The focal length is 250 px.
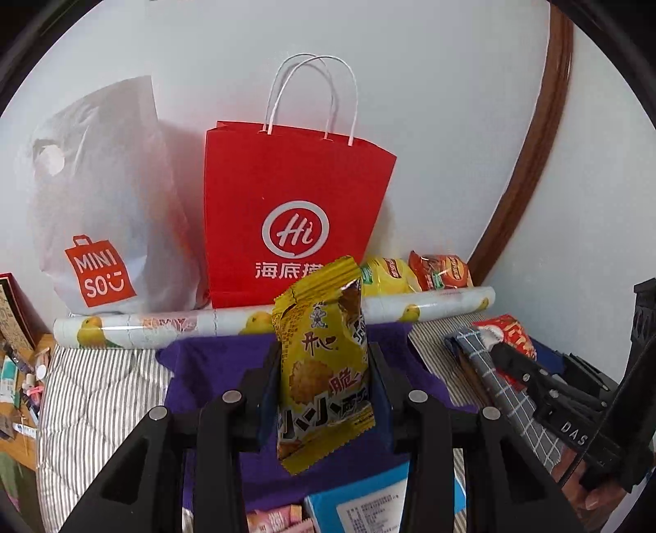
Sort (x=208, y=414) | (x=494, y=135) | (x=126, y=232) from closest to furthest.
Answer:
(x=208, y=414) → (x=126, y=232) → (x=494, y=135)

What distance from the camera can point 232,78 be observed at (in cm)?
23.1

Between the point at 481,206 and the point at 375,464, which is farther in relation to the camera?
the point at 481,206

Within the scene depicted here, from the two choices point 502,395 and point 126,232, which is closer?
point 126,232

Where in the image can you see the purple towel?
(213, 373)

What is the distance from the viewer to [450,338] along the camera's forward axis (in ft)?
1.348

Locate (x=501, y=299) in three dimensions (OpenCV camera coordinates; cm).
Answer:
(51.7, 4.1, 60.3)

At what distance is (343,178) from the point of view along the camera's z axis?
277 millimetres

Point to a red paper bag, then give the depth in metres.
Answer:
(291, 217), 0.292 metres

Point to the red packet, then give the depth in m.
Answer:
[513,332], 0.155 m

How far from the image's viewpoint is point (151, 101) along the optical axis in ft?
0.546

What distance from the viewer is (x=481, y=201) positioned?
1.722 ft

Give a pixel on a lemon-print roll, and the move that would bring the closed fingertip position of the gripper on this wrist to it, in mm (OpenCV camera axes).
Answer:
(164, 328), offset (-198, 20, 136)

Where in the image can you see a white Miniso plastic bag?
[99, 213]

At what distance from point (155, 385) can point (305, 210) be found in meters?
0.294

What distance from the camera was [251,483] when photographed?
0.631 feet

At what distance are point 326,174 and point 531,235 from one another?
593mm

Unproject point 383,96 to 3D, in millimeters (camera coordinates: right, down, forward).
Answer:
(94, -296, 305)

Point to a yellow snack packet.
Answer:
[322, 361]

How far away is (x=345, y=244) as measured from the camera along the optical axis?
345 mm

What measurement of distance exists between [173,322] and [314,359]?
0.850ft

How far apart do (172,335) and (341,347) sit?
0.880 ft

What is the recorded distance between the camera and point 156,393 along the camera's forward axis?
244mm
